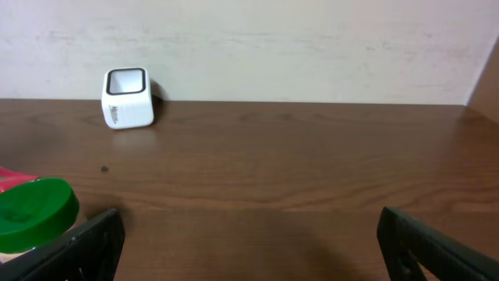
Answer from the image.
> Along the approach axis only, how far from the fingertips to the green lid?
Estimated 9.5 cm.
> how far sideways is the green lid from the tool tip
Approximately 17.5 cm to the left.
